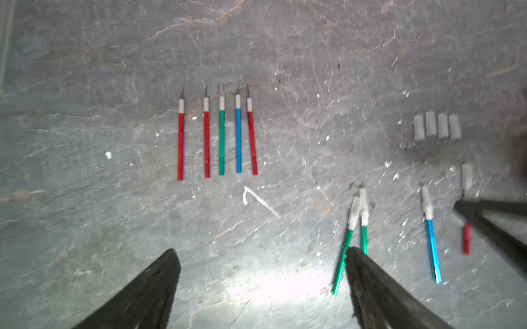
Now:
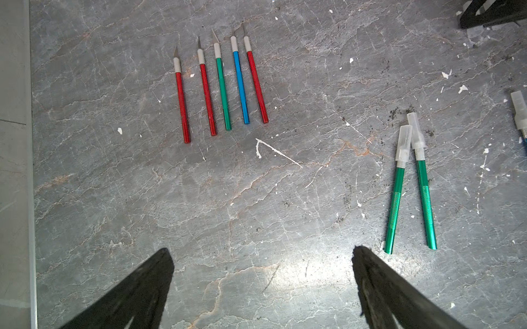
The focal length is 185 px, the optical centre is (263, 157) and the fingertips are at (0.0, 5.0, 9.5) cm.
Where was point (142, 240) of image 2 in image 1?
[114, 270]
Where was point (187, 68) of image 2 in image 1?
[190, 110]
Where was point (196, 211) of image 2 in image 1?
[178, 246]
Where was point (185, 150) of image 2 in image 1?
[177, 186]
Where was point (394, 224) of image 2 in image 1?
[341, 272]
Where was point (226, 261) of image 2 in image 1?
[200, 295]
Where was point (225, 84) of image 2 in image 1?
[225, 133]
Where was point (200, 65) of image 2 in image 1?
[204, 111]
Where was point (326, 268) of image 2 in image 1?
[286, 305]
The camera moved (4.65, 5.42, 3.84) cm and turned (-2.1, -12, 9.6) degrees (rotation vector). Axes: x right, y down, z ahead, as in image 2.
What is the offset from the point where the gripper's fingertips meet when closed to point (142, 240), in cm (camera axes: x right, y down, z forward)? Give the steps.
In image 1: (114, 270)
Lens distortion: small
With the camera's turn undone = (114, 270) rotated by (2.1, 12, -9.6) degrees = (188, 265)
Parallax in x = 188 − 142 = 46 px
Pixels from centre = 188 − 263 = -75 px
Depth = (focal length × move right − pixels from centre × move ahead) / parallax = (185 × 4.65 − (-75) × 3.84) / 46 = (860.25 − (-288)) / 46 = 1148.25 / 46 = 25.0 cm
Right of the camera ≈ -16.4 cm
Down from the camera ≈ 10.6 cm
Offset = (right, down, depth) − fingertips = (-16.4, 10.6, 25.0) − (0.0, 5.0, 9.5) = (-16.4, 5.6, 15.5) cm
Is that point where the fingertips would close? no
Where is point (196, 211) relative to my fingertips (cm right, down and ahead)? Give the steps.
In image 1: (178, 246)
Lens distortion: small
With the camera's turn undone = (178, 246) rotated by (2.1, 12, -9.6) degrees = (236, 242)
Parallax in x = 236 − 196 = 40 px
Pixels from centre = 236 − 263 = -27 px
Depth = (focal length × move right − pixels from centre × move ahead) / parallax = (185 × 4.65 − (-27) × 3.84) / 40 = (860.25 − (-103.68)) / 40 = 963.93 / 40 = 24.1 cm
Right of the camera ≈ -8.7 cm
Down from the camera ≈ 6.6 cm
Offset = (right, down, depth) − fingertips = (-8.7, 6.6, 24.1) − (0.0, 5.0, 9.5) = (-8.7, 1.6, 14.6) cm
Is that point where the fingertips would close? no
